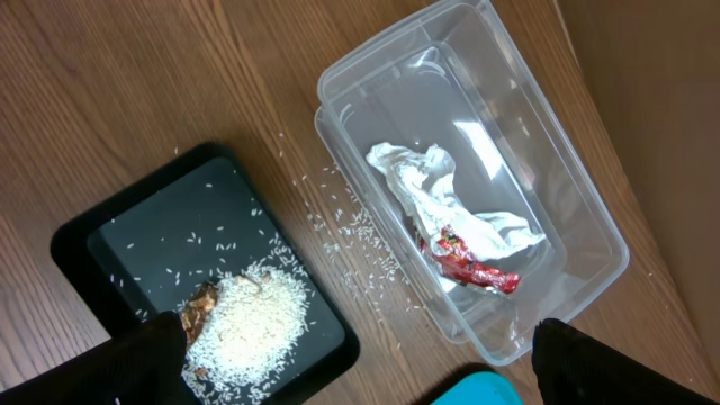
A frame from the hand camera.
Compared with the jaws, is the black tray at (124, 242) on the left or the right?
Left
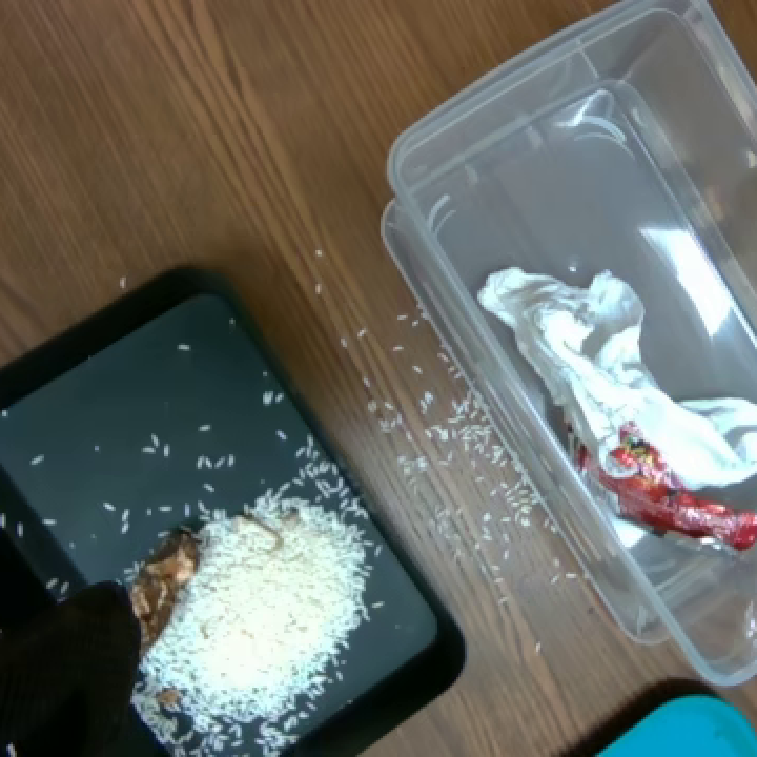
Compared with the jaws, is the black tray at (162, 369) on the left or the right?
Left
